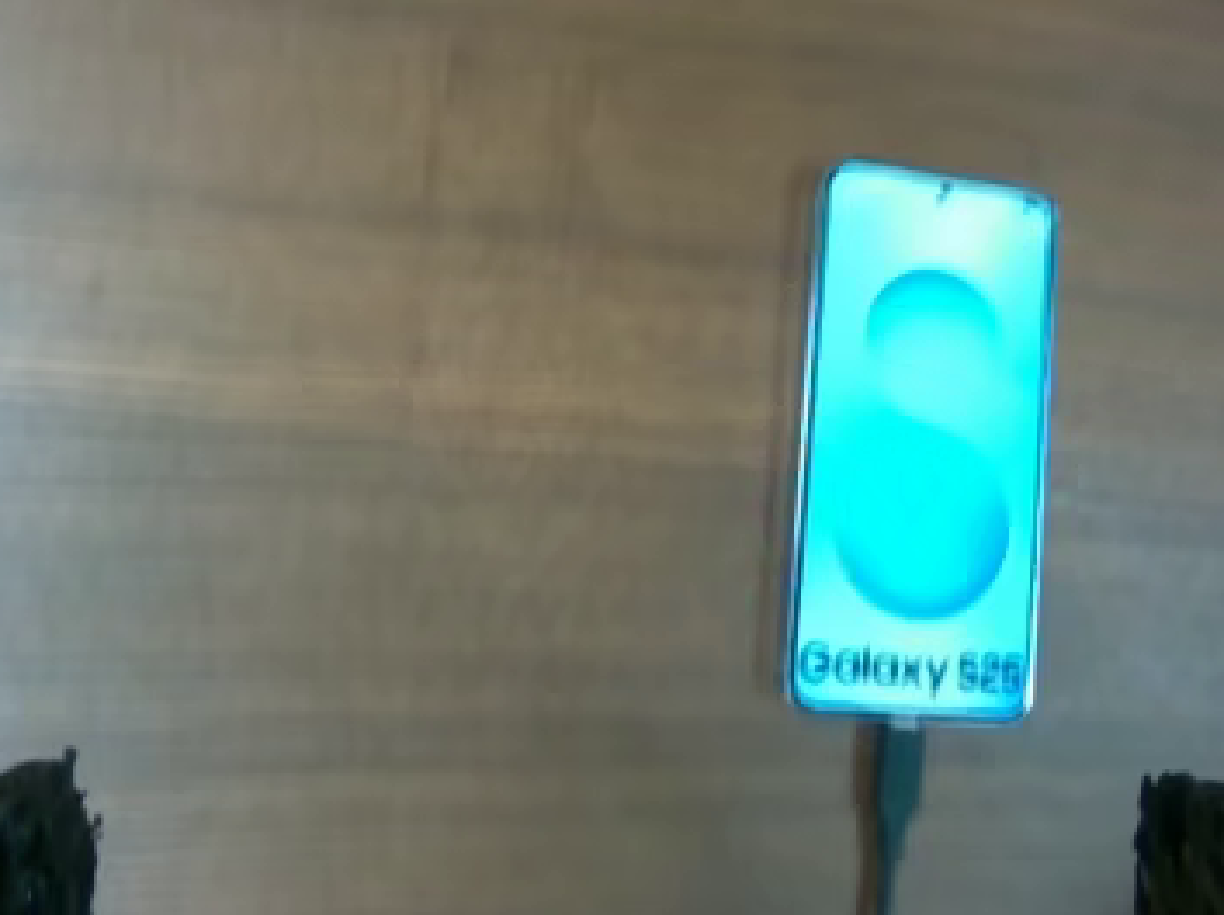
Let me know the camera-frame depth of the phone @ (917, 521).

It's roughly 30.0 centimeters from the lens.

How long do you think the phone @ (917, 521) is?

It measures roughly 14.7 centimeters.

